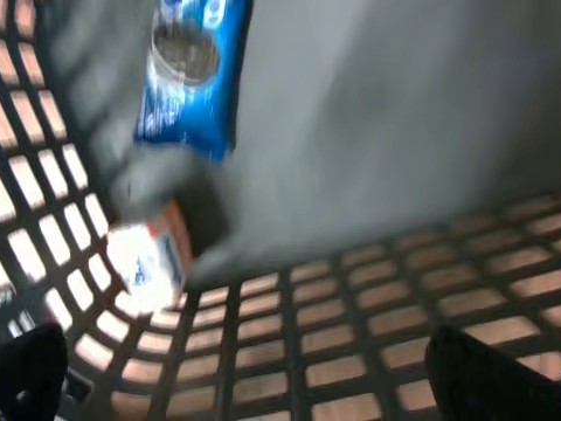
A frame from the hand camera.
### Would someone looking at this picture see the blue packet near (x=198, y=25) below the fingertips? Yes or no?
No

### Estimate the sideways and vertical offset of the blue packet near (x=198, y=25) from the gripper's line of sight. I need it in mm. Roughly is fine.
Left by 26mm; up by 72mm

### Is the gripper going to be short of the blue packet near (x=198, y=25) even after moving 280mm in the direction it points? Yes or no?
No

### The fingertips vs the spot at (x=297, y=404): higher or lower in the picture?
Higher

